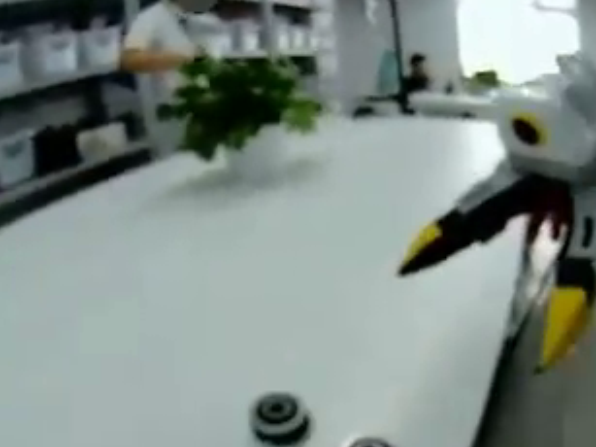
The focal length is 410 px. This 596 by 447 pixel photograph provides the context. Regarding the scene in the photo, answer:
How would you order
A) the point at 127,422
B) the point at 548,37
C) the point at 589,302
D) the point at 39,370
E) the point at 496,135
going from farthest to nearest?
1. the point at 548,37
2. the point at 496,135
3. the point at 39,370
4. the point at 127,422
5. the point at 589,302

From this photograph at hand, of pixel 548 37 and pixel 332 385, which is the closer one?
pixel 332 385

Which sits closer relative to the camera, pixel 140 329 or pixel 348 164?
pixel 140 329

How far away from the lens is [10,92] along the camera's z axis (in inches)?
65.15

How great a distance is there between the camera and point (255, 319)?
42.0 centimetres

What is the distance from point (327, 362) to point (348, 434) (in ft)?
0.278

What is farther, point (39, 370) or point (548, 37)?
point (548, 37)

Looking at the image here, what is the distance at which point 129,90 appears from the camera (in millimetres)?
2704

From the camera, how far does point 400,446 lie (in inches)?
9.98

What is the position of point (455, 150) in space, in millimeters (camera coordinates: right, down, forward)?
(452, -224, 1131)

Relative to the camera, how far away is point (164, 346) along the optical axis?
0.387m

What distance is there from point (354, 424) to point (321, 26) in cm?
433.9

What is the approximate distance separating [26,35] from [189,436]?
269.1 cm

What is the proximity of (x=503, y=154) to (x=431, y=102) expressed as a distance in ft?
7.519

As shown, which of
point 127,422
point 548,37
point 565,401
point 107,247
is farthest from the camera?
point 548,37

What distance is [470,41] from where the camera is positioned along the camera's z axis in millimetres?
4320

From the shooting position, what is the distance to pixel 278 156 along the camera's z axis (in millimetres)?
943

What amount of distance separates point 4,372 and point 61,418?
137mm

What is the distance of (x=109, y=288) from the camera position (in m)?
0.521

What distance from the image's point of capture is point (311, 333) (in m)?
0.391

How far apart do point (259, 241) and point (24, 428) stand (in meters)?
0.414

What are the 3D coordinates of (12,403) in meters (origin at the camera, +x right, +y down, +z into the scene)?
(-0.286, 0.167, 0.312)

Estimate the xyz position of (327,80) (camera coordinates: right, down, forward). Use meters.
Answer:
(0.318, -1.520, 4.203)
